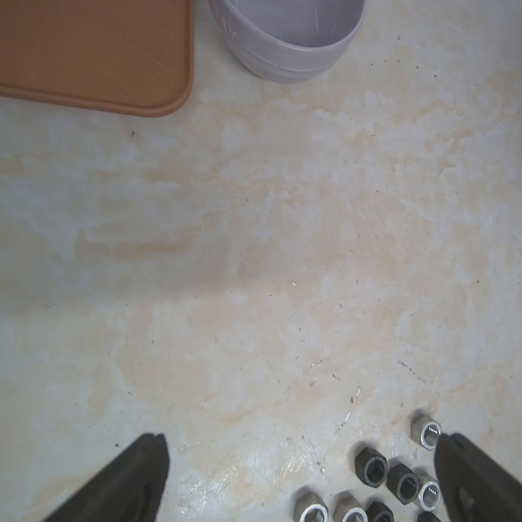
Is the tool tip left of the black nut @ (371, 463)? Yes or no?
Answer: yes
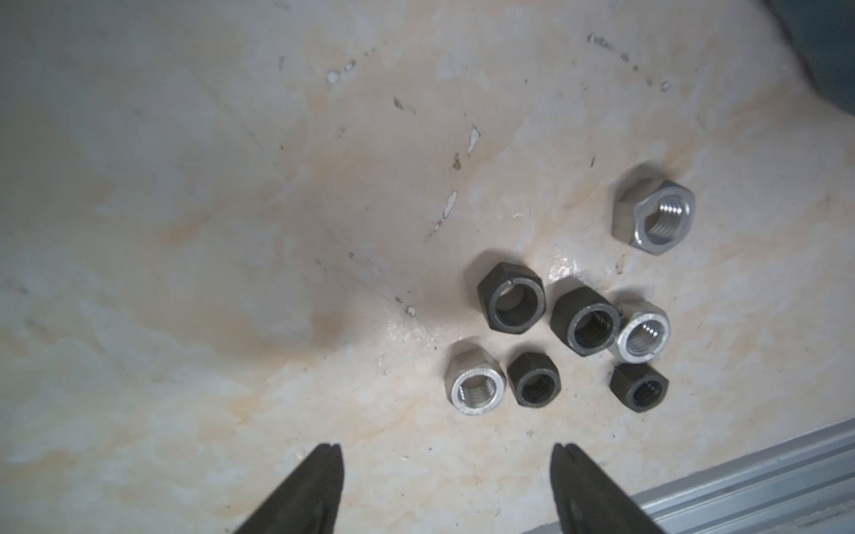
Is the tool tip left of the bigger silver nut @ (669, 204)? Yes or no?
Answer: yes
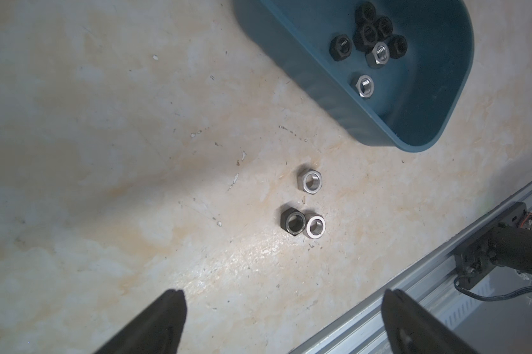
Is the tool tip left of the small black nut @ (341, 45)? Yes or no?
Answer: yes
